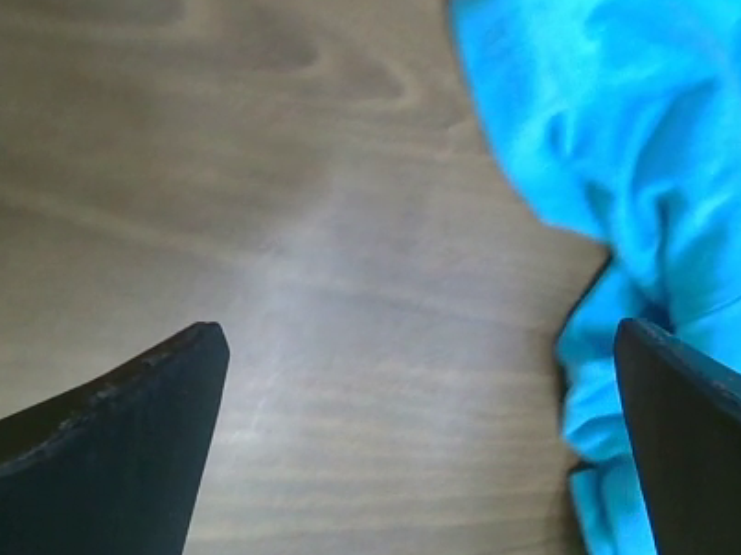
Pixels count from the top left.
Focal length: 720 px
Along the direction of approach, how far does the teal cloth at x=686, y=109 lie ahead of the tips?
100 mm
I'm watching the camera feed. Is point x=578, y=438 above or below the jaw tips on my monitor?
below
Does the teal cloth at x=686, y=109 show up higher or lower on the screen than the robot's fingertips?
higher
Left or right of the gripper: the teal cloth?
right
